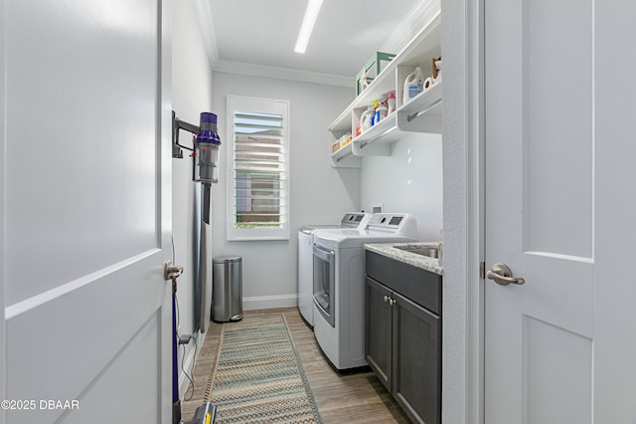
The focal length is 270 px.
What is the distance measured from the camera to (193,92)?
2.04 m

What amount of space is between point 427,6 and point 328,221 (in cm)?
229

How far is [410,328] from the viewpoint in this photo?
4.50 ft

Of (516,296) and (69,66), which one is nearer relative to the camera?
(69,66)

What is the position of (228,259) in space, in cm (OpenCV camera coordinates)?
(-94, 49, 281)

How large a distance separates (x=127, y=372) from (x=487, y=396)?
1110 millimetres

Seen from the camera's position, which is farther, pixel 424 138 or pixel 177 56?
pixel 424 138

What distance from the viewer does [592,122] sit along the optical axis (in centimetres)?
66

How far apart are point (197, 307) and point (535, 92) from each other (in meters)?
2.37

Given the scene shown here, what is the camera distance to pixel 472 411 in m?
0.97

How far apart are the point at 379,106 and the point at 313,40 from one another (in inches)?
41.2

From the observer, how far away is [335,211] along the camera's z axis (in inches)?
136

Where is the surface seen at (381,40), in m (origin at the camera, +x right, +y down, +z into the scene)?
(0.61, -1.66, 2.62)

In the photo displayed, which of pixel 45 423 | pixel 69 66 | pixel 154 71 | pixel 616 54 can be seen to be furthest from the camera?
pixel 154 71

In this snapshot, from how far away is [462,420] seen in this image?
1.00m

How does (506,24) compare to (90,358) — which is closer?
(90,358)

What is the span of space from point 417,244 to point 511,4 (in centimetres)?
133

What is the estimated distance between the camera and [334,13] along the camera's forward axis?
88.1 inches

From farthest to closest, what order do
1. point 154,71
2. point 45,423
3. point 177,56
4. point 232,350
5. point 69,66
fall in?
point 232,350 > point 177,56 > point 154,71 > point 69,66 > point 45,423

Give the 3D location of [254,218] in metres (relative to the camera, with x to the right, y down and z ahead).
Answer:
(-0.75, 0.08, 3.20)

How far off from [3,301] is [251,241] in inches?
114

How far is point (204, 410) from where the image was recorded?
54.2 inches

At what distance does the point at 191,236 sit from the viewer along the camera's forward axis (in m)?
2.07
